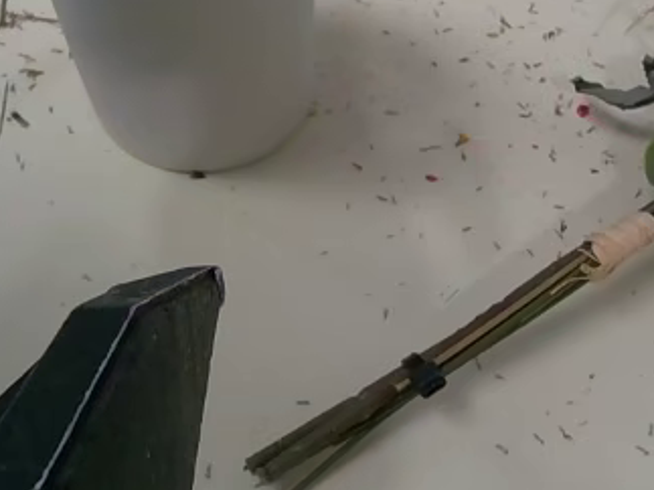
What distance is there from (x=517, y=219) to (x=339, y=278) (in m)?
0.07

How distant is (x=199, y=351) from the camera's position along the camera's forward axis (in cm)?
9.9

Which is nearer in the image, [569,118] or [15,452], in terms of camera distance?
[15,452]

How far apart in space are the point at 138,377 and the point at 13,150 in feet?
0.72

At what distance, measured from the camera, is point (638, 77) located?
30.3 centimetres

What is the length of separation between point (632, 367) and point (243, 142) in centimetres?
14.3

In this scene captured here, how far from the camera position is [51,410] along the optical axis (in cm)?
6.7

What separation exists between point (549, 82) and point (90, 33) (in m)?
0.17

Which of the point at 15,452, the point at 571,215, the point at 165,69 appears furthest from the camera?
the point at 571,215

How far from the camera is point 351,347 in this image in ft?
0.80

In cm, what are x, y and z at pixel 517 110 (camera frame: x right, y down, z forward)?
(7.2, -5.0, 29.2)

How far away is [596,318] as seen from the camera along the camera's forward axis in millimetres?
253

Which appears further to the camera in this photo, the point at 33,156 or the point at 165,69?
the point at 33,156

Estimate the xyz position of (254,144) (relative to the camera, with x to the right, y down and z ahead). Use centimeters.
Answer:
(-2.3, -3.3, 26.5)

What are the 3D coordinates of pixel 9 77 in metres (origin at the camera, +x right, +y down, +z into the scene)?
(-0.111, -0.059, 0.289)

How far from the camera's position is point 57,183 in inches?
10.57

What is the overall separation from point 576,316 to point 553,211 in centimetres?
3.9

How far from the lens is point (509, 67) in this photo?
0.993 ft

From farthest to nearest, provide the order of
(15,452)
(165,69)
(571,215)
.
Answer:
(571,215)
(165,69)
(15,452)

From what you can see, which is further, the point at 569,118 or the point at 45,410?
the point at 569,118

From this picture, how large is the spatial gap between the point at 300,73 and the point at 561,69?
110 millimetres

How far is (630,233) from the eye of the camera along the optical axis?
23.8cm

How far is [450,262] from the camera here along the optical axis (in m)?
0.26
